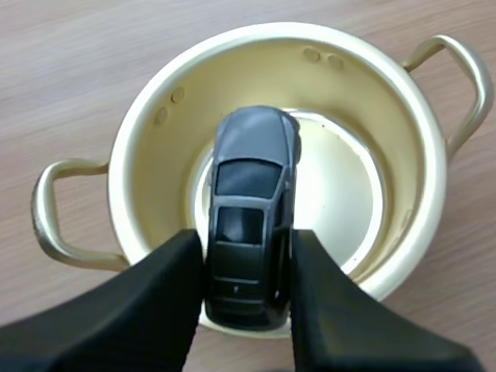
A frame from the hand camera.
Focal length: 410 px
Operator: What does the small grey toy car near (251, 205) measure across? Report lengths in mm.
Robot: 23 millimetres
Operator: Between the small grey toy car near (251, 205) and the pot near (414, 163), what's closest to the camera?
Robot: The small grey toy car
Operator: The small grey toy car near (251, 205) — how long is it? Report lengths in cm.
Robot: 6.3 centimetres
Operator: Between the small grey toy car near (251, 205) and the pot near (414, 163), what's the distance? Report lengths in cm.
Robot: 11.6 centimetres
